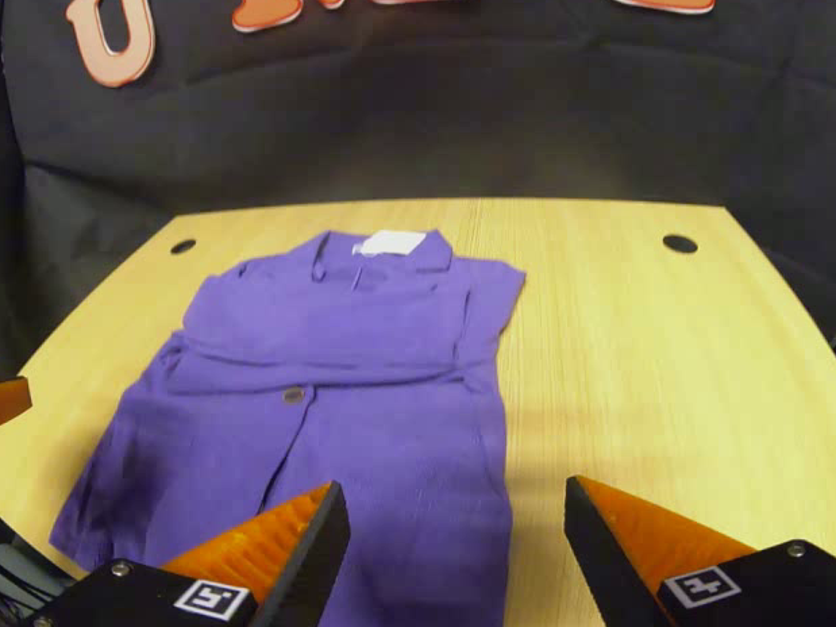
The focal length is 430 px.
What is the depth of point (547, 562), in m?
0.24
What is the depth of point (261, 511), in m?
0.26
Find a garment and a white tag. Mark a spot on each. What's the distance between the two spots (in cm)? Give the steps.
Garment: at (320, 380), depth ≈ 37.0 cm
White tag: at (392, 242), depth ≈ 60.0 cm
Difference in the image plane ≈ 18.1 cm
Depth difference = 60.0 − 37.0 = 23.0 cm
Straight-line distance = √(difference in the image plane² + depth difference²) = √(18.1² + 23.0²) = 29.3 cm
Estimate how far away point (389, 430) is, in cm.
33.2
